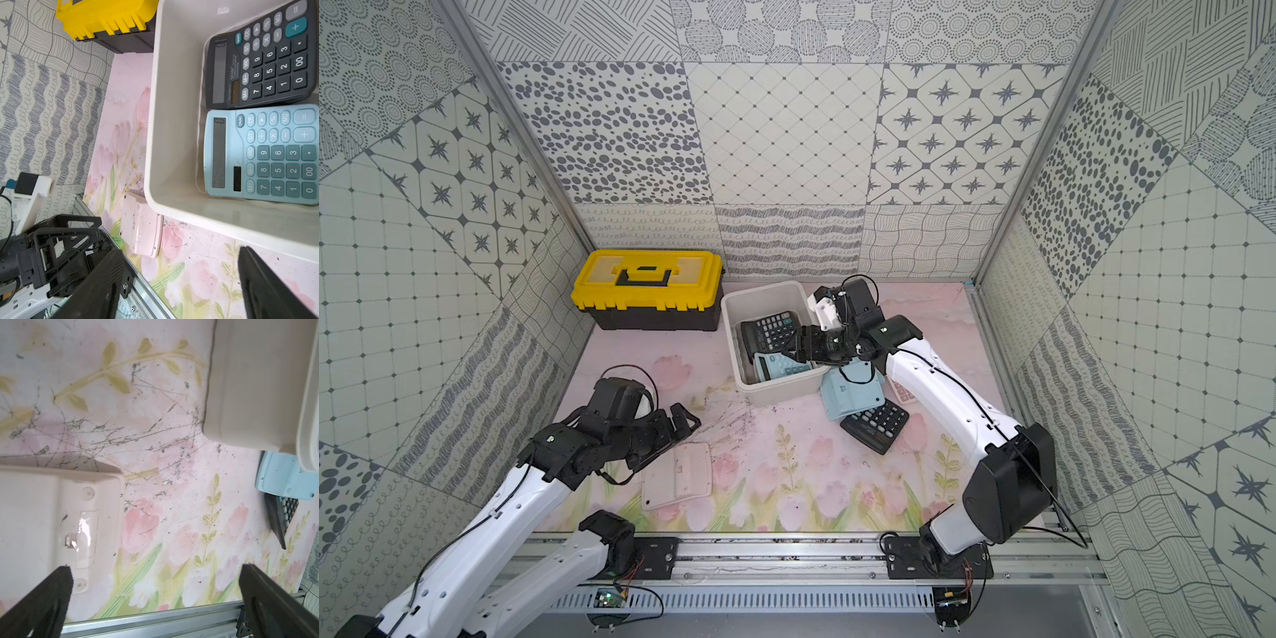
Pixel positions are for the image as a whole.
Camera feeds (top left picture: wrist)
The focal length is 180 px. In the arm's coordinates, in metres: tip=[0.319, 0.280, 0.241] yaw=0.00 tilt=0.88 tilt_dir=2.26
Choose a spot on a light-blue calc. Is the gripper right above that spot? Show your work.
Light-blue calc: pixel (265, 154)
Spot straight below the gripper: (235, 230)
Gap right in the image ≈ 0.009 m
Gap up in the image ≈ 0.078 m
Image right, in the arm's axes = (cos(yaw), sin(yaw)) = (cos(0.00), sin(0.00)) = (1.000, 0.000)
Image up, in the arm's axes = (-sin(yaw), cos(yaw)) = (0.000, 1.000)
Move = gap right × image right + gap up × image up = 0.009 × (1.000, 0.000) + 0.078 × (0.000, 1.000) = (0.009, 0.078) m
Goal = tip + move = (0.319, 0.280) + (0.009, 0.078) = (0.328, 0.358) m
Distance to move = √(0.009² + 0.078²) = 0.079 m
Lined up (within 0.02 m)? 0.079 ≥ 0.02, so no
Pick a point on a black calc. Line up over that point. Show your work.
Black calc: pixel (263, 58)
Spot straight below the gripper: (235, 230)
Gap right in the image ≈ 0.017 m
Gap up in the image ≈ 0.202 m
Image right, in the arm's axes = (cos(yaw), sin(yaw)) = (cos(0.00), sin(0.00)) = (1.000, 0.000)
Image up, in the arm's axes = (-sin(yaw), cos(yaw)) = (0.000, 1.000)
Move = gap right × image right + gap up × image up = 0.017 × (1.000, 0.000) + 0.202 × (0.000, 1.000) = (0.017, 0.202) m
Goal = tip + move = (0.319, 0.280) + (0.017, 0.202) = (0.336, 0.482) m
Distance to move = √(0.017² + 0.202²) = 0.203 m
Lined up already (within 0.02 m)? 0.203 ≥ 0.02, so no
